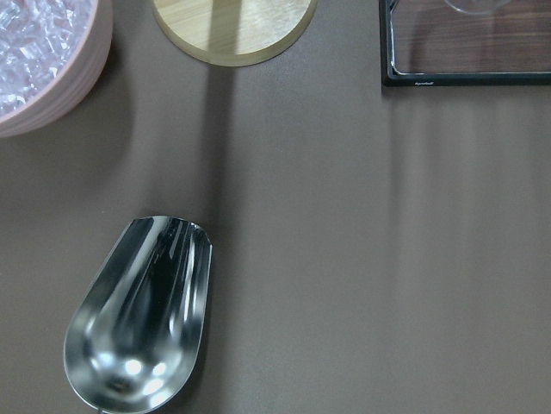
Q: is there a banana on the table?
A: no, there's no banana in view.
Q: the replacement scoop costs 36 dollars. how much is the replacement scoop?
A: 36 dollars
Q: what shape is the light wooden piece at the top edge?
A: it looks round, like a disc that's partly cut off by the frame.
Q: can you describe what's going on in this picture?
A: a shiny metal scoop is lying on a plain grey-brown surface. along the top there's a pinkish container full of clear, ice-like pieces, a light wooden piece, and the corner of a dark-rimmed tray with a wood-look inside. most of the right side is empty.
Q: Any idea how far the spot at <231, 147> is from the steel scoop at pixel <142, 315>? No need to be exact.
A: Around 15 centimeters
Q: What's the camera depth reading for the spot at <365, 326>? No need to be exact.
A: Around 33 centimeters
